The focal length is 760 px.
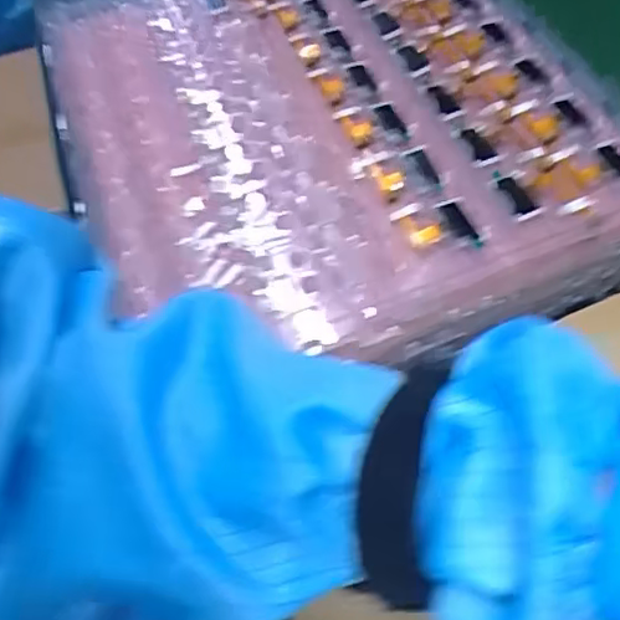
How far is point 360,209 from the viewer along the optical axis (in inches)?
16.14

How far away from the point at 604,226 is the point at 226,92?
0.259m

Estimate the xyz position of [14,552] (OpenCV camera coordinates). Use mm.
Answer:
(-99, 81, 273)

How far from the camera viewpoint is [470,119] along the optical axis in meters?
0.437

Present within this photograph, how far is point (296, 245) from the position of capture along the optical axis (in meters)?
0.401

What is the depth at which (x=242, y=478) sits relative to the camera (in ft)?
0.688

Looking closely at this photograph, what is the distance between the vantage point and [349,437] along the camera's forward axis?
0.701ft

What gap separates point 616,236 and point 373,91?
181 millimetres

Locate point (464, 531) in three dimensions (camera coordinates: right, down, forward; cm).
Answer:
(3.7, 5.2, 18.2)

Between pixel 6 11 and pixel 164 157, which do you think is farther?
pixel 6 11

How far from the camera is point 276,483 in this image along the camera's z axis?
0.204 m

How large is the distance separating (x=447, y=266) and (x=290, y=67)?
0.665ft

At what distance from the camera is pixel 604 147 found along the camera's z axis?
1.347ft

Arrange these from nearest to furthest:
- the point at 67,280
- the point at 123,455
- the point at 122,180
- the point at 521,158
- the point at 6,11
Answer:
the point at 123,455 < the point at 67,280 < the point at 521,158 < the point at 122,180 < the point at 6,11

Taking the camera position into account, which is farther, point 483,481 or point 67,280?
point 67,280

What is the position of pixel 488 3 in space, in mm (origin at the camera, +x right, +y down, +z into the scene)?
(126, -217, 515)

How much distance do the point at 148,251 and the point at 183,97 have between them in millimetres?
142

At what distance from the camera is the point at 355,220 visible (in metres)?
0.404

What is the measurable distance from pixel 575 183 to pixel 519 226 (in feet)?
0.145

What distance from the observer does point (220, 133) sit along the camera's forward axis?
0.465 meters

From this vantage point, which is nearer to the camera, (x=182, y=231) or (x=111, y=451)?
(x=111, y=451)

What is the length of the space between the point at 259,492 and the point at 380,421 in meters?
0.039

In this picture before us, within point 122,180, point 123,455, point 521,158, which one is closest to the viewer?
point 123,455
